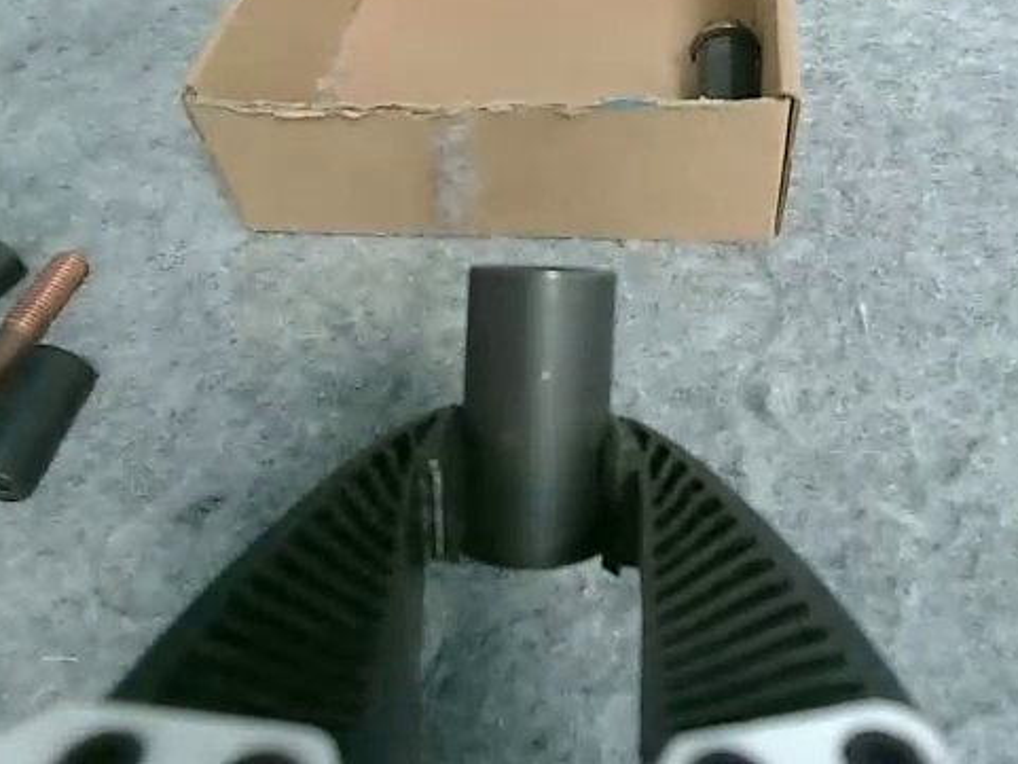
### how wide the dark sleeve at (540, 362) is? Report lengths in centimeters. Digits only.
1.7

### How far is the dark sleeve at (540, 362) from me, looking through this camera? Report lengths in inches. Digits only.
4.2

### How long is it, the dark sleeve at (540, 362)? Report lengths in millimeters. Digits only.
34

